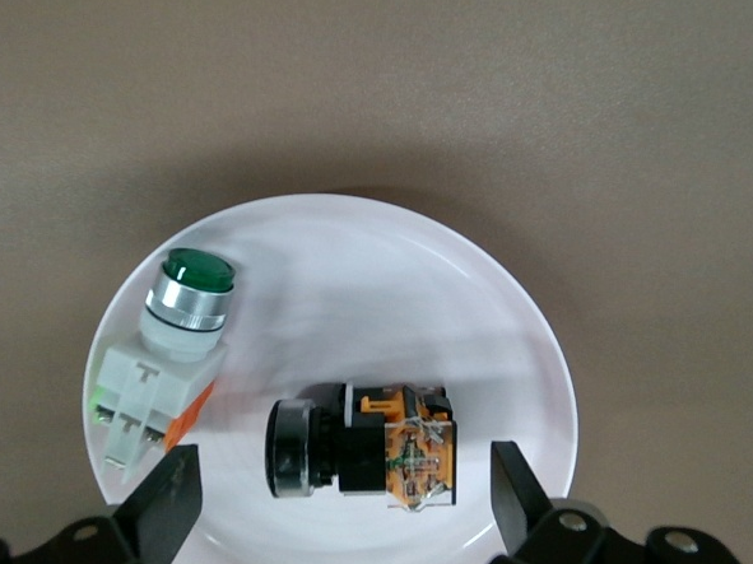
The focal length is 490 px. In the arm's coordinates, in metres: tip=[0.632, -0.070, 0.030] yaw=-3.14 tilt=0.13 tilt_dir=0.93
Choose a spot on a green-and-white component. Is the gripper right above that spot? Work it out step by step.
Green-and-white component: pixel (177, 334)
Spot straight below the gripper: (347, 441)
Gap right in the picture ≈ -0.055 m
Gap up in the picture ≈ 0.039 m
Picture right, in the arm's axes = (cos(yaw), sin(yaw)) = (cos(-3.14), sin(-3.14)) = (-1.000, -0.002)
Picture up, in the arm's axes = (-sin(yaw), cos(yaw)) = (0.002, -1.000)
Move = gap right · picture right + gap up · picture up = -0.055 · (-1.000, -0.002) + 0.039 · (0.002, -1.000) = (0.055, -0.039) m
Target = tip + move = (0.632, -0.070) + (0.055, -0.039) = (0.687, -0.109) m
Distance to move = √(0.055² + (-0.039)²) = 0.067 m
Lined up (within 0.02 m)? 0.067 ≥ 0.02, so no
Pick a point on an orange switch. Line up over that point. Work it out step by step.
Orange switch: pixel (356, 456)
Spot straight below the gripper: (347, 441)
Gap right in the picture ≈ 0.003 m
Gap up in the picture ≈ -0.005 m
Picture right, in the arm's axes = (cos(yaw), sin(yaw)) = (cos(-3.14), sin(-3.14)) = (-1.000, -0.002)
Picture up, in the arm's axes = (-sin(yaw), cos(yaw)) = (0.002, -1.000)
Move = gap right · picture right + gap up · picture up = 0.003 · (-1.000, -0.002) + (-0.005) · (0.002, -1.000) = (-0.003, 0.005) m
Target = tip + move = (0.632, -0.070) + (-0.003, 0.005) = (0.629, -0.065) m
Distance to move = √((-0.003)² + 0.005²) = 0.006 m
Lined up already (within 0.02 m)? 0.006 < 0.02, so yes
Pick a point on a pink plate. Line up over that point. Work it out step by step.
Pink plate: pixel (387, 284)
Spot straight below the gripper: (347, 441)
Gap right in the picture ≈ 0.013 m
Gap up in the picture ≈ 0.050 m
Picture right, in the arm's axes = (cos(yaw), sin(yaw)) = (cos(-3.14), sin(-3.14)) = (-1.000, -0.002)
Picture up, in the arm's axes = (-sin(yaw), cos(yaw)) = (0.002, -1.000)
Move = gap right · picture right + gap up · picture up = 0.013 · (-1.000, -0.002) + 0.050 · (0.002, -1.000) = (-0.013, -0.050) m
Target = tip + move = (0.632, -0.070) + (-0.013, -0.050) = (0.619, -0.120) m
Distance to move = √((-0.013)² + (-0.050)²) = 0.052 m
Lined up already (within 0.02 m)? 0.052 ≥ 0.02, so no
